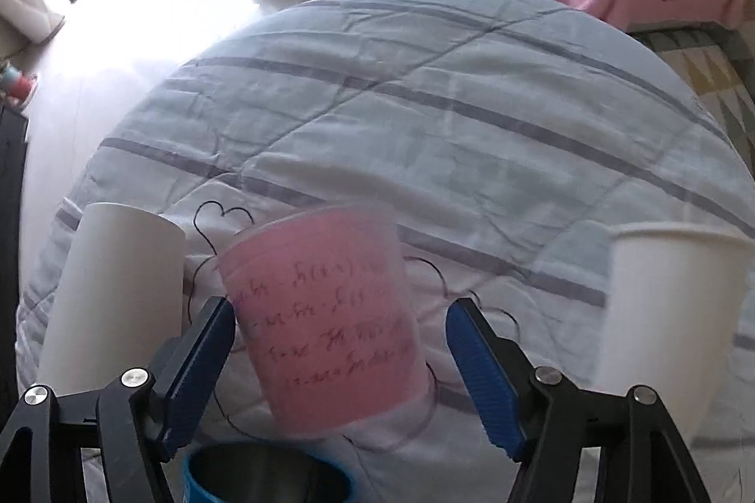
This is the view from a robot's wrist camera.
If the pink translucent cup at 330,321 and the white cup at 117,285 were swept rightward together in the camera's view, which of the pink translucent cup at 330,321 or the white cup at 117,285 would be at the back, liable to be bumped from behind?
the white cup

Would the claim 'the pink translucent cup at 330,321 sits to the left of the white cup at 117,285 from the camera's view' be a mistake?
yes

